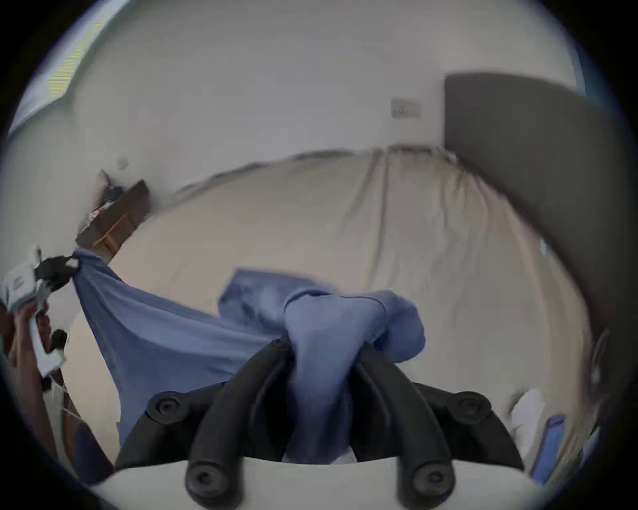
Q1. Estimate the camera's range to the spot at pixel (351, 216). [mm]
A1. 496 mm

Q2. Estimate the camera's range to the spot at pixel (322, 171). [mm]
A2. 779 mm

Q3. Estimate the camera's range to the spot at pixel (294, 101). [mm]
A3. 792 mm

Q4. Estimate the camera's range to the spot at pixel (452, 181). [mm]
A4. 584 mm

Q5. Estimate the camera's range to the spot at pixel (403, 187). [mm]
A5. 580 mm

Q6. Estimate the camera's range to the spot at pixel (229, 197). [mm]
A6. 758 mm

